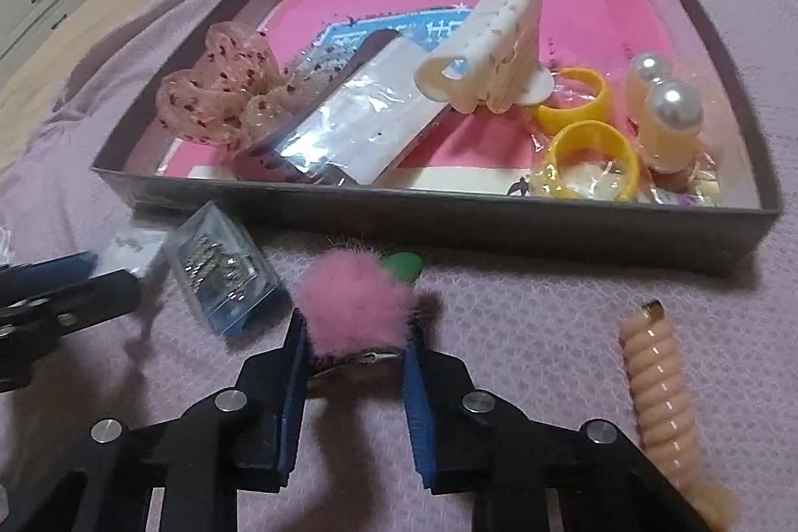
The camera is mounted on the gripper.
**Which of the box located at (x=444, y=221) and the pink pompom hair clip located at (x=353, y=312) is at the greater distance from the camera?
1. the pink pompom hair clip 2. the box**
2.

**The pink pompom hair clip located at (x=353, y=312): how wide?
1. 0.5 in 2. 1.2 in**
2.

